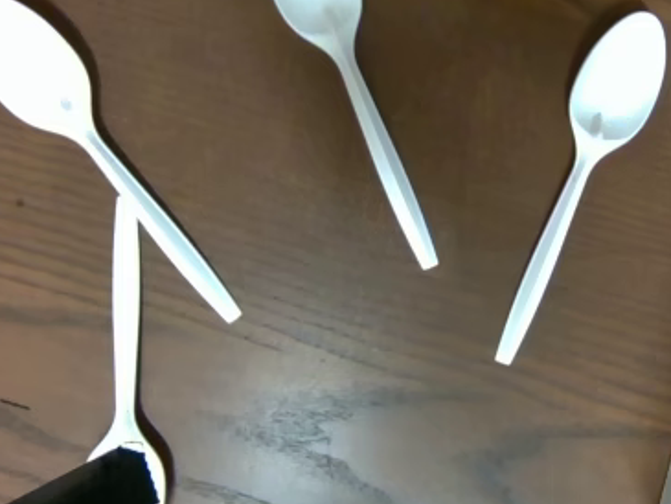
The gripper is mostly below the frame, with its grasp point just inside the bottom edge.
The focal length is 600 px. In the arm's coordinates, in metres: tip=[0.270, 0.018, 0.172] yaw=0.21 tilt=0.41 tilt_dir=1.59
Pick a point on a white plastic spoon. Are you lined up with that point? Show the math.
White plastic spoon: at (26, 61)
Going straight down, the gripper lands at: (391, 320)
Offset right in the picture ≈ -0.154 m
Offset up in the picture ≈ 0.111 m
Picture right, in the arm's axes = (cos(yaw), sin(yaw)) = (cos(0.21), sin(0.21)) = (0.978, 0.208)
Picture up, in the arm's axes = (-sin(yaw), cos(yaw)) = (-0.208, 0.978)
Move = offset right × picture right + offset up × picture up = -0.154 × (0.978, 0.208) + 0.111 × (-0.208, 0.978) = (-0.174, 0.077) m
Target = tip + move = (0.270, 0.018) + (-0.174, 0.077) = (0.096, 0.095) m
Distance to move = √((-0.174)² + 0.077²) = 0.190 m
Lined up (within 0.02 m)? 0.190 ≥ 0.02, so no
